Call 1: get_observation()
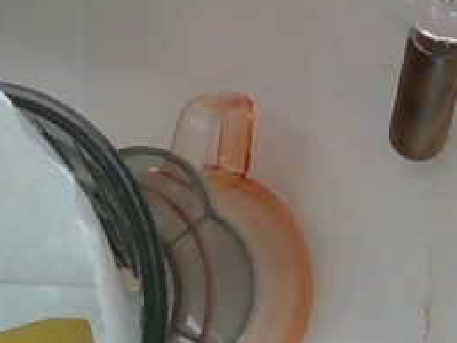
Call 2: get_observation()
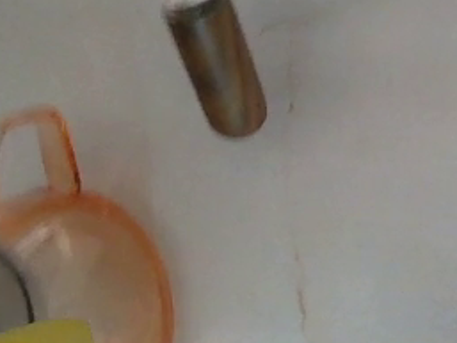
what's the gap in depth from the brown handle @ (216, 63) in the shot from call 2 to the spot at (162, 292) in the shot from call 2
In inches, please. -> 2.9 inches
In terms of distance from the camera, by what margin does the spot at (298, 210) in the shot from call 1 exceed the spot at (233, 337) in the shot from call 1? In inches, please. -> 3.5 inches
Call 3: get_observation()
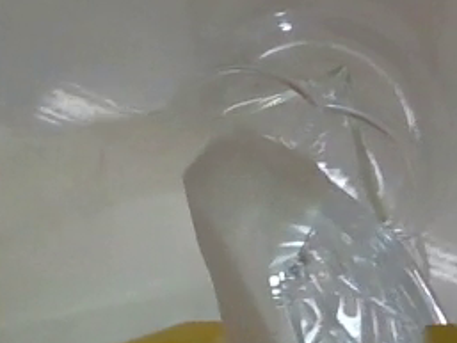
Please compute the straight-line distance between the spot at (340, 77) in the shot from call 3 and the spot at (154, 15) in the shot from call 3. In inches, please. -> 3.4 inches
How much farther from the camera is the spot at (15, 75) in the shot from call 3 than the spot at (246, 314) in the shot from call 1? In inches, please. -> 4.3 inches
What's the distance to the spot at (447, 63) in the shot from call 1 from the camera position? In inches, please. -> 8.4 inches
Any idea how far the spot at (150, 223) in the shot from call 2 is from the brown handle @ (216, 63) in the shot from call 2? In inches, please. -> 4.0 inches
